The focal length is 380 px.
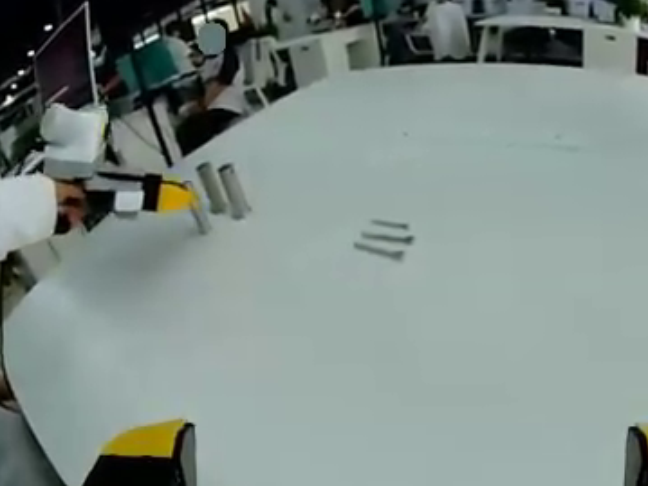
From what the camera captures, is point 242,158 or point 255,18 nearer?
point 242,158

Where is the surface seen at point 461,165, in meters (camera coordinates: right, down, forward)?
(0.161, -0.094, 0.428)

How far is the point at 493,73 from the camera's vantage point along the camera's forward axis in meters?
0.816

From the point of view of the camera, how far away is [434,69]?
3.122ft

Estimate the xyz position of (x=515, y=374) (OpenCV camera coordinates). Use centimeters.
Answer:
(11.1, 7.8, 19.6)

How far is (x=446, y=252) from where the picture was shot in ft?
1.004

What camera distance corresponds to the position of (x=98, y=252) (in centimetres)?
51.8

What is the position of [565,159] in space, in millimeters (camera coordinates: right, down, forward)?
(285, -105, 385)

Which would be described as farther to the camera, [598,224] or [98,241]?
[98,241]

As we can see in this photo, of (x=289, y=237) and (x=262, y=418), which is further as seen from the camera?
(x=289, y=237)

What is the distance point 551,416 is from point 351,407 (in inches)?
4.62

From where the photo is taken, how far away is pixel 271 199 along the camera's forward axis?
47.7cm

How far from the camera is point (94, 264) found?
1.593ft

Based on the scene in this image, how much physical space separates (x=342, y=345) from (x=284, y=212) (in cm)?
22.0

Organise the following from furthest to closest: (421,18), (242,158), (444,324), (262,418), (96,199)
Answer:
(421,18)
(242,158)
(96,199)
(444,324)
(262,418)

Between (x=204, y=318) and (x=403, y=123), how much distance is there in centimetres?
44.8

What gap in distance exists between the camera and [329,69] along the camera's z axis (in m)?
3.310

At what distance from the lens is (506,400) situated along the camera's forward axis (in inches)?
7.28

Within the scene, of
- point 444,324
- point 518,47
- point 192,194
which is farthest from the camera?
point 518,47

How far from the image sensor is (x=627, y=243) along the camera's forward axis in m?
0.250

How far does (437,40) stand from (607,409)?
431.1cm

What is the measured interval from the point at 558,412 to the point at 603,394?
0.103 feet

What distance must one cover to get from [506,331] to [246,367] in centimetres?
18.2
